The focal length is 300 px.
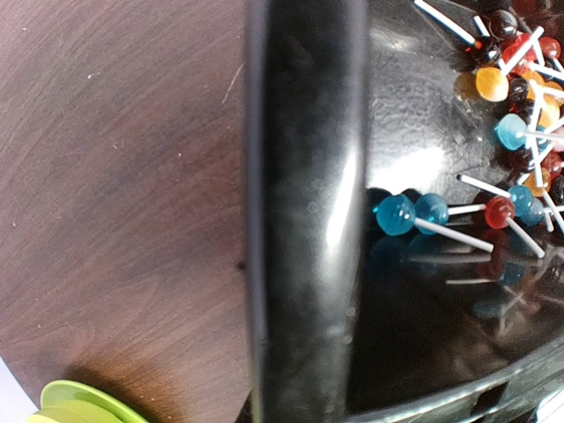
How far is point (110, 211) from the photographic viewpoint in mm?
160

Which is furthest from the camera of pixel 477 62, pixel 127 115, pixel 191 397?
pixel 191 397

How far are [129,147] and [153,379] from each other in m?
0.158

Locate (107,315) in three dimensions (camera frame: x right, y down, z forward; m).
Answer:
(-0.124, 0.065, 0.170)

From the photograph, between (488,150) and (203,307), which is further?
(203,307)

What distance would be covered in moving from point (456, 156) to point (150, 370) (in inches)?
9.31

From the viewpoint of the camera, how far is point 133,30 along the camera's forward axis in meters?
0.143

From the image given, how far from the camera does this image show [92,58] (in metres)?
0.146

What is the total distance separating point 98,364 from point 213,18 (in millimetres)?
253

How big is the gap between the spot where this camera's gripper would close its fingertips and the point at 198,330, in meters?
0.096

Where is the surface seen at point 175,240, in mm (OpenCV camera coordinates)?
(-65, 11, 161)

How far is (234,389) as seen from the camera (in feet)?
0.574

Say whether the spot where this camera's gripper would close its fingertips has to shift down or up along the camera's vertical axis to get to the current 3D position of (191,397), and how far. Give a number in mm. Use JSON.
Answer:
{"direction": "down", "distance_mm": 73}

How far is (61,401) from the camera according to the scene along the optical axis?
154mm

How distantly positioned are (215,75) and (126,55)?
64 millimetres

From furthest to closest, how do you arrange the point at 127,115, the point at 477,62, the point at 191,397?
1. the point at 191,397
2. the point at 127,115
3. the point at 477,62

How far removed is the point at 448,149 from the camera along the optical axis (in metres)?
0.139

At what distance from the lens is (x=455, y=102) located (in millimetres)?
134

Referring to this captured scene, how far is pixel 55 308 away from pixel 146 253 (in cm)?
10.6

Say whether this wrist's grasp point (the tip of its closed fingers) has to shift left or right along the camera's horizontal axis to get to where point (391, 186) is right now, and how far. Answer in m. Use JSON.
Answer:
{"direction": "right", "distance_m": 0.051}

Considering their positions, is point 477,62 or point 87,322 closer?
point 477,62

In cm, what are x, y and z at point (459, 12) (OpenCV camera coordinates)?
(9.8, -12.0, 12.3)

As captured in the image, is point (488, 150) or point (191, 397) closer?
point (488, 150)

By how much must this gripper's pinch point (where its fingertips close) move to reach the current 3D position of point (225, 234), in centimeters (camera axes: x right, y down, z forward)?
(-3.6, -4.5, 6.7)

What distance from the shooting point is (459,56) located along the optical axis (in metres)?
0.129

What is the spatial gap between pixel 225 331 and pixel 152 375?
0.072 meters

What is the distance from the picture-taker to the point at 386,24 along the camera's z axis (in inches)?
5.00
